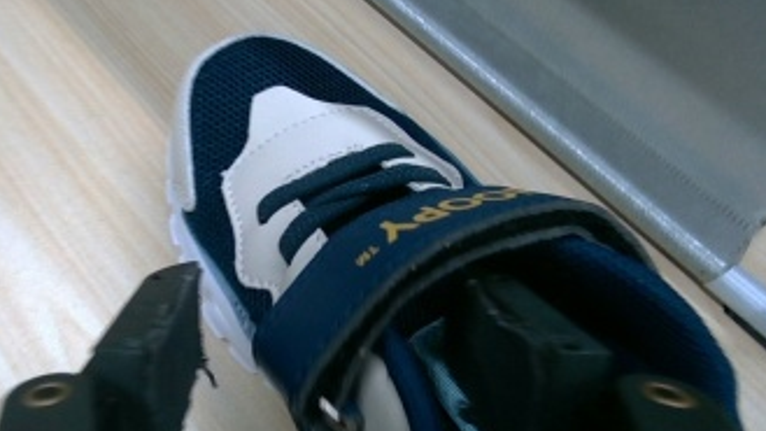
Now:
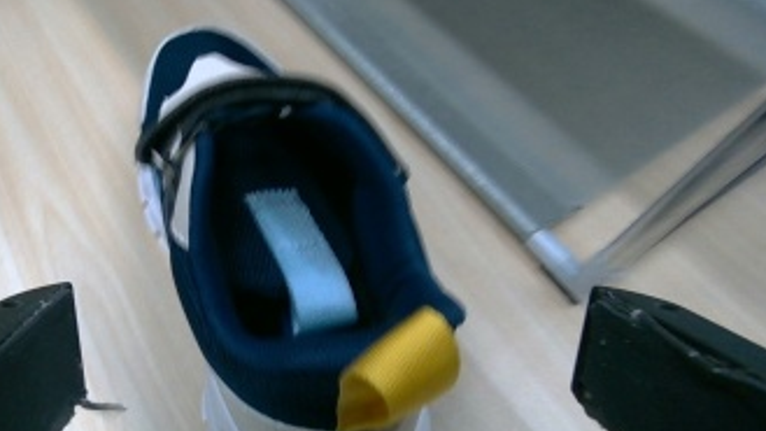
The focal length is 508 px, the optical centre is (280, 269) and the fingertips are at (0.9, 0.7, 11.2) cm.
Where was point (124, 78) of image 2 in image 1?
[118, 99]
